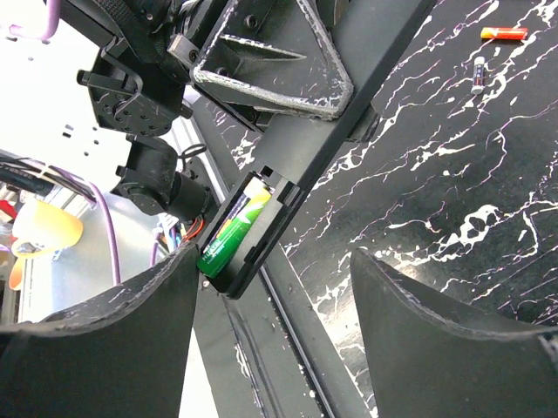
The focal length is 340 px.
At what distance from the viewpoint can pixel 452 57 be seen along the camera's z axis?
1.291 ft

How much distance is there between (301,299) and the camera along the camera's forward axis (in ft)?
1.278

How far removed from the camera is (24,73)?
0.866 ft

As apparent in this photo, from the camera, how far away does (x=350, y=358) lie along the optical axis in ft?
1.092

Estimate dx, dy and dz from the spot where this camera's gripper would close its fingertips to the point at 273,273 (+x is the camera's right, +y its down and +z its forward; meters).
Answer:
(-0.010, 0.056, 0.275)

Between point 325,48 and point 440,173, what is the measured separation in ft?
0.861

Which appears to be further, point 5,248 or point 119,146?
point 5,248

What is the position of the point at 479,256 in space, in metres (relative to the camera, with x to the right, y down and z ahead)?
(0.177, 0.039, 0.303)

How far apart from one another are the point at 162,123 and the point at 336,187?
0.709 ft

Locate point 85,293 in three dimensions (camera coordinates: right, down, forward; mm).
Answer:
(-374, 152, 641)

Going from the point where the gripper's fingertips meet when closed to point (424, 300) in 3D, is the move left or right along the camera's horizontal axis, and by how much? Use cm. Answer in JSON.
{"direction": "right", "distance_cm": 3.8}

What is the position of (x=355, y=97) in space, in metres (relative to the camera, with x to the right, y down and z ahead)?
(0.028, -0.044, 0.129)

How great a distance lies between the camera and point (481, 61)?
0.369m

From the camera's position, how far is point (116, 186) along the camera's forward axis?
41.1 cm

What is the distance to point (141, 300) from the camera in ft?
0.277

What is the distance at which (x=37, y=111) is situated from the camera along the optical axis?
1.023 feet

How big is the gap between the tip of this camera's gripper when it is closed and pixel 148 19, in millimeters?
174

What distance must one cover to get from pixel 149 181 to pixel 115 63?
0.189m

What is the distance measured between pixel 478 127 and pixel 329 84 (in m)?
0.288

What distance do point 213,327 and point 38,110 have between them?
30.5 centimetres

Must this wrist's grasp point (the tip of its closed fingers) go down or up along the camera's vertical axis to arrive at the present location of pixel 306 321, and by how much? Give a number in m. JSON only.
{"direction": "down", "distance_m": 0.101}

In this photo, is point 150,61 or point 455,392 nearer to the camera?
point 455,392

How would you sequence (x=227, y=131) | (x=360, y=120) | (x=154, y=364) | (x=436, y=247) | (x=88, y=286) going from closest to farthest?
(x=154, y=364), (x=360, y=120), (x=436, y=247), (x=227, y=131), (x=88, y=286)

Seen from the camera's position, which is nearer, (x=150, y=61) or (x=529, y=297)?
(x=150, y=61)

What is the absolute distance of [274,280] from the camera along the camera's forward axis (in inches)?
16.54

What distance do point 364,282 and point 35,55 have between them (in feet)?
0.967

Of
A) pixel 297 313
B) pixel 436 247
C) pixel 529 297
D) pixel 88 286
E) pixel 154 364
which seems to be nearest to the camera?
pixel 154 364
